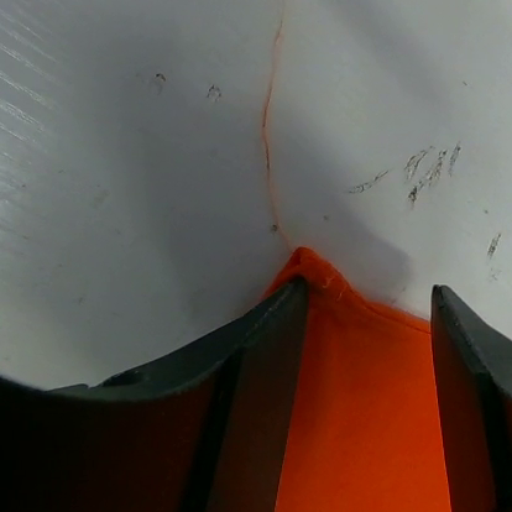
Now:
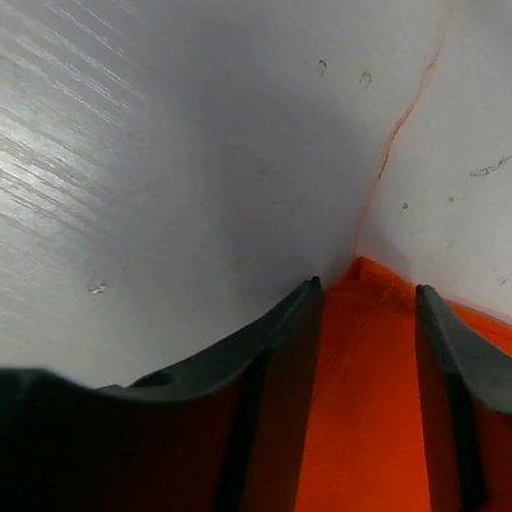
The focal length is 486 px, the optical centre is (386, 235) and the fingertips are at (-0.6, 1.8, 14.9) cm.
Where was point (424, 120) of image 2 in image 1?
[286, 137]
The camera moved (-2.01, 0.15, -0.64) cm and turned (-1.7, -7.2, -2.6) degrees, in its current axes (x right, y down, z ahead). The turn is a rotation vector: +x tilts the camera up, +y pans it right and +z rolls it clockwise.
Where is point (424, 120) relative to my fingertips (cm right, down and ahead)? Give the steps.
Match in image 1: (286, 137)
Lens distortion: small
Without the rotation = (286, 137) rotated by (1.7, 7.2, 2.6) degrees = (353, 121)
Parallax in x = 353 − 424 = -71 px
Pixels from centre = 353 − 386 = -33 px
Depth = (focal length × move right − pixels from centre × move ahead) ÷ parallax = (486 × (-2.01) − (-33) × (-0.64)) ÷ (-71) = (-976.86 − 21.12) ÷ (-71) = -997.98 ÷ (-71) = 14.1 cm
Right of the camera = (x − centre x) × depth ÷ focal length = (424 − 386) × 14.1 ÷ 486 = 1.1 cm
Down from the camera = (y − centre y) × depth ÷ focal length = (120 − 235) × 14.1 ÷ 486 = -3.3 cm
Offset = (right, down, depth) − fingertips = (1.1, -3.3, 14.1) − (-0.6, 1.8, 14.9) = (1.7, -5.1, -0.8) cm
Between the fingers? no
